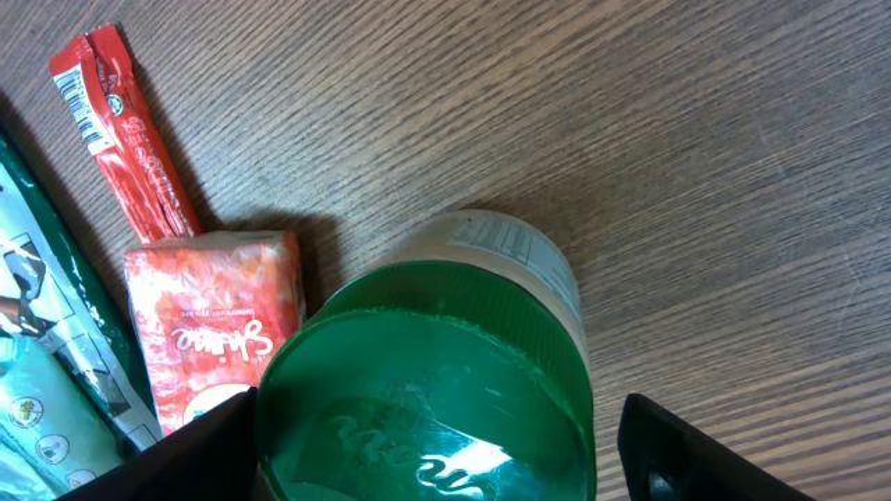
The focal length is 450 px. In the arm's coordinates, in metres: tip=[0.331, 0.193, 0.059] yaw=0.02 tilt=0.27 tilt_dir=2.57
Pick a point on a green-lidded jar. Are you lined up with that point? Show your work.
Green-lidded jar: pixel (425, 401)
Where the gripper would land: (440, 415)
Error right in the picture ~ 0.000 m
Error up in the picture ~ 0.011 m
Picture right, in the arm's axes = (cos(yaw), sin(yaw)) = (cos(0.02), sin(0.02)) = (1.000, 0.020)
Picture up, in the arm's axes = (-sin(yaw), cos(yaw)) = (-0.020, 1.000)
Move = error right * picture right + error up * picture up = 0.000 * (1.000, 0.020) + 0.011 * (-0.020, 1.000) = (0.000, 0.011) m
Goal = tip + move = (0.331, 0.193) + (0.000, 0.011) = (0.331, 0.204) m
Distance to move = sqrt(0.000**2 + 0.011**2) = 0.011 m
Lined up (within 0.02 m)? 0.011 < 0.02, so yes
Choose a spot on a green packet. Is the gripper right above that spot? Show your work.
Green packet: pixel (57, 311)
Where the gripper would land: (440, 415)
Error right in the picture ~ -0.181 m
Error up in the picture ~ -0.020 m, after correcting for the viewing angle (in raw pixels, the point is above the landing spot)
Picture right, in the arm's axes = (cos(yaw), sin(yaw)) = (cos(0.02), sin(0.02)) = (1.000, 0.020)
Picture up, in the arm's axes = (-sin(yaw), cos(yaw)) = (-0.020, 1.000)
Move = error right * picture right + error up * picture up = -0.181 * (1.000, 0.020) + (-0.020) * (-0.020, 1.000) = (-0.181, -0.024) m
Goal = tip + move = (0.331, 0.193) + (-0.181, -0.024) = (0.150, 0.169) m
Distance to move = sqrt((-0.181)**2 + (-0.024)**2) = 0.183 m
Lined up (within 0.02 m)? 0.183 >= 0.02, so no
